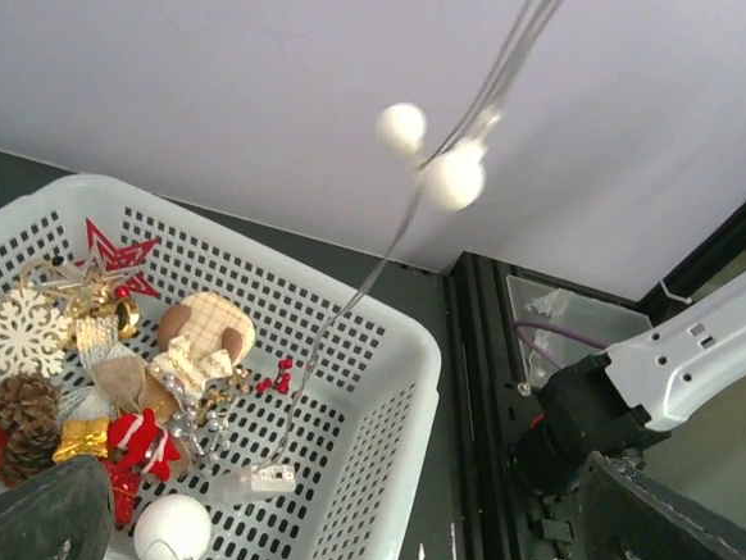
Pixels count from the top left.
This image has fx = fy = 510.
The red star sits, compared with the basket near (308, 551), to the left in the photo.
In this image, the farther of the white snowflake and the red gift box near (126, 481) from the gripper's fingertips is the white snowflake.
Carrying the white snowflake to the white ball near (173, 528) means a horizontal move to the right in the frame.
